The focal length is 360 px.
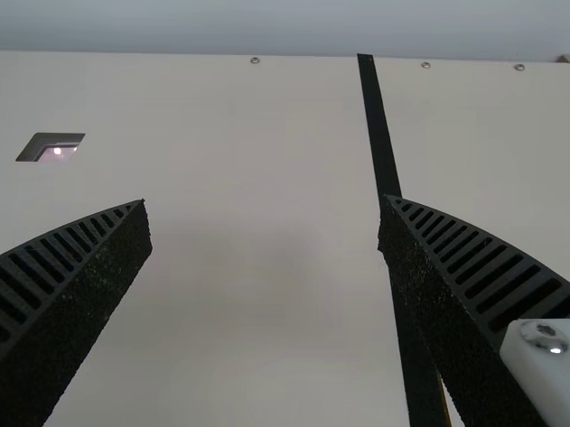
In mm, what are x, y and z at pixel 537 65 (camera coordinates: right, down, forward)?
(386, -227, 535)

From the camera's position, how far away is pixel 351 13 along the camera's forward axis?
0.539 m

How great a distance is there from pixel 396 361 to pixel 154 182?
292 mm

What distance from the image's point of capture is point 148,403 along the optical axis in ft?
0.825

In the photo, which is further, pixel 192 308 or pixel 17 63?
pixel 17 63

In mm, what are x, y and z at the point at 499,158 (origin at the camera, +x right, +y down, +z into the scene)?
(251, -64, 410)

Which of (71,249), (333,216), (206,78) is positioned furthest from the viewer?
(206,78)

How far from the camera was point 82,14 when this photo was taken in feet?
1.806

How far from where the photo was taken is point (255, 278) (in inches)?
12.32

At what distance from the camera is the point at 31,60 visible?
0.539 m

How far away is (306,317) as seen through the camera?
0.954 ft

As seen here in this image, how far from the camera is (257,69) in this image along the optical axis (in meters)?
0.523

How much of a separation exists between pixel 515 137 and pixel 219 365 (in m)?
0.427

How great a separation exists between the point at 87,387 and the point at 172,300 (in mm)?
84

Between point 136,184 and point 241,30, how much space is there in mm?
331

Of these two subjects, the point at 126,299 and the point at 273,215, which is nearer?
the point at 126,299

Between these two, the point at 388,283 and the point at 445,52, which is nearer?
the point at 388,283

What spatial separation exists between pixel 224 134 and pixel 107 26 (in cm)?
31.9

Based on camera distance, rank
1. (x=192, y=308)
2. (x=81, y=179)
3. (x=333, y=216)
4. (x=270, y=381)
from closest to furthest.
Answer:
(x=270, y=381) → (x=192, y=308) → (x=333, y=216) → (x=81, y=179)

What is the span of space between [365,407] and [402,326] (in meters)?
0.070

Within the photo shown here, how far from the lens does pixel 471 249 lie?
0.285 feet

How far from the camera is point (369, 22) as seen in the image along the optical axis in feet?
1.796

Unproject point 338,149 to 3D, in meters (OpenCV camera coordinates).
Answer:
(0.063, -0.075, 0.417)
